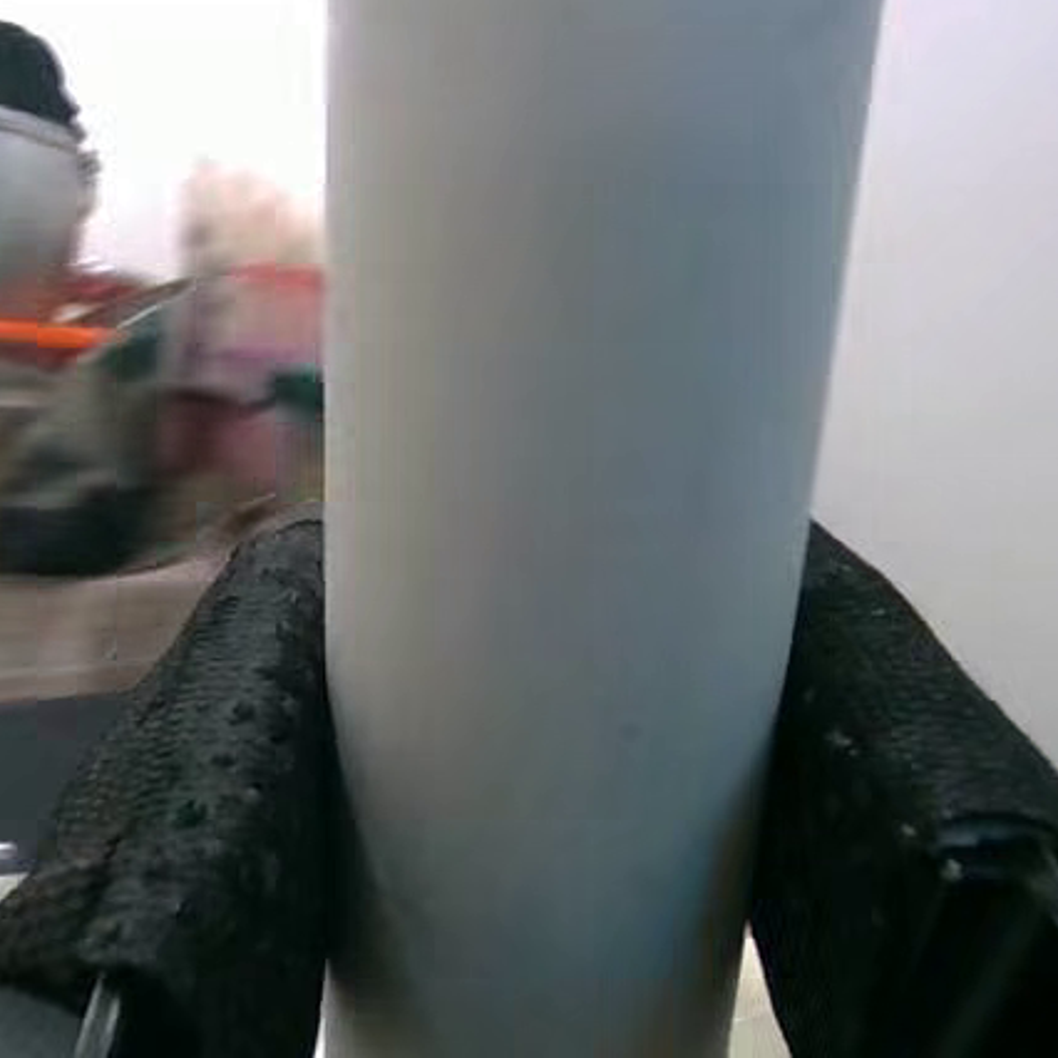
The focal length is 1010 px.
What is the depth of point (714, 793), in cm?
6.6
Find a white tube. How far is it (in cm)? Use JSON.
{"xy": [602, 75], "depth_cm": 5.4}
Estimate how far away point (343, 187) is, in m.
0.063
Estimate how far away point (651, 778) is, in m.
0.063
